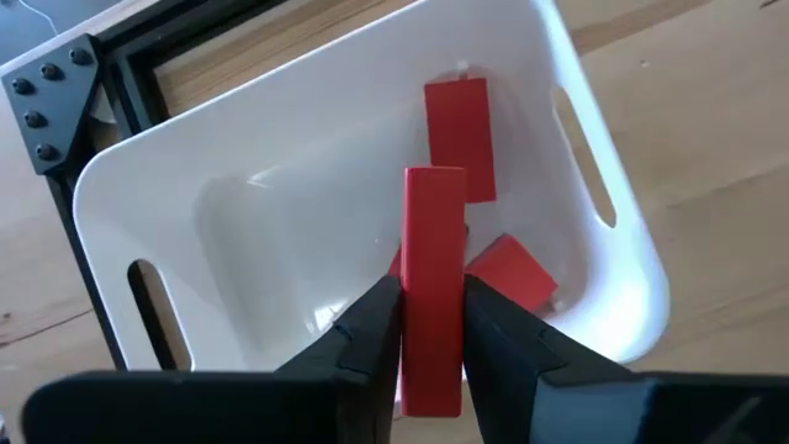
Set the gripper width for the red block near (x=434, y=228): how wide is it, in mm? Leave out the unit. 13
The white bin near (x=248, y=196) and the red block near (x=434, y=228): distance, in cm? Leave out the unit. 16.4
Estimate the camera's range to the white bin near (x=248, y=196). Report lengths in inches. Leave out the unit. 9.0
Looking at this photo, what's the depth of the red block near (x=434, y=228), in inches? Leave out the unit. 3.7
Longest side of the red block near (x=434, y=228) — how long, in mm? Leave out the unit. 59
